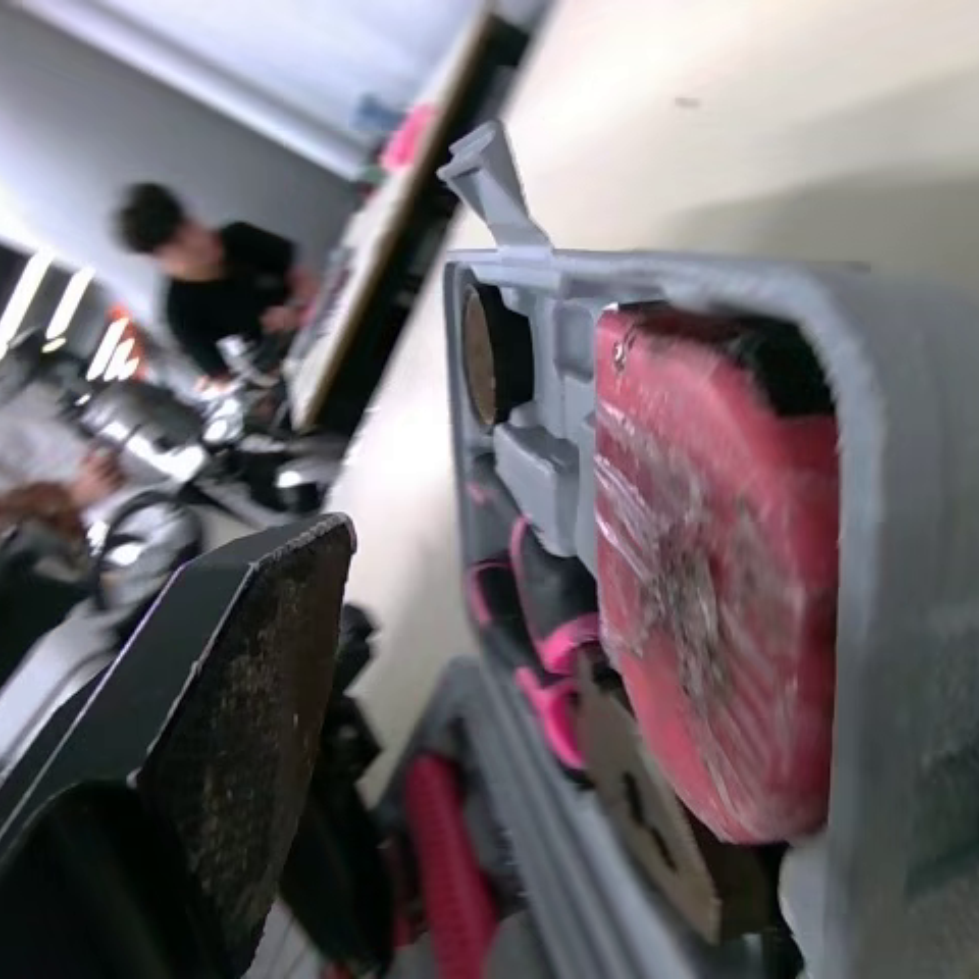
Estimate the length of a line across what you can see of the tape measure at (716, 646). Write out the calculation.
Actual size ≈ 5.3 cm
Edge pixels: (716, 315), (716, 835)
Apparent size = 835 − 315 = 520 px
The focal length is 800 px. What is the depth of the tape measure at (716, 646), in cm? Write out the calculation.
Distance from the camera = focal length × actual size / apparent size = 800 × 5.3 / 520 = 8.2 cm
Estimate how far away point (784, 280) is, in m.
0.066
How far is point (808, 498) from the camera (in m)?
0.063
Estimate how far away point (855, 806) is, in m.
0.063
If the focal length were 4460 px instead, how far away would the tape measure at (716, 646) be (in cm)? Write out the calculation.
Distance from the camera = focal length × actual size / apparent size = 4460 × 5.3 / 520 = 45.5 cm
